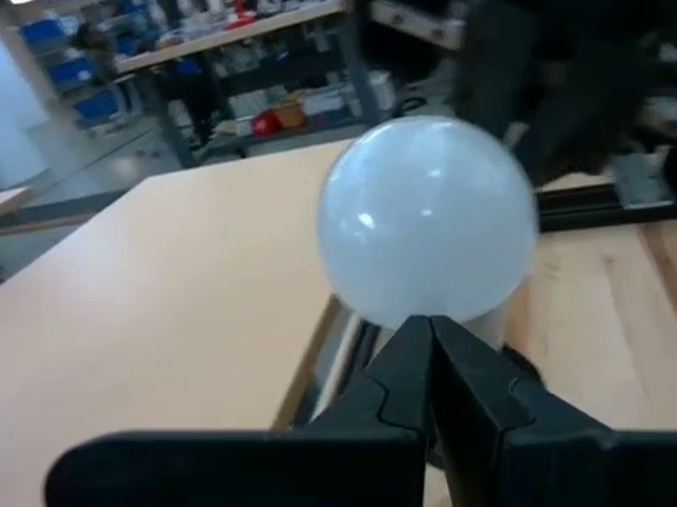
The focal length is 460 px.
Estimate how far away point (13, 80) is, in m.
4.38
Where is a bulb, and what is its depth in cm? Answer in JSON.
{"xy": [429, 220], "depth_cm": 11.7}
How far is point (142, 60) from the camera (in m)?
2.28
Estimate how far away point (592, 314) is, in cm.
44.2
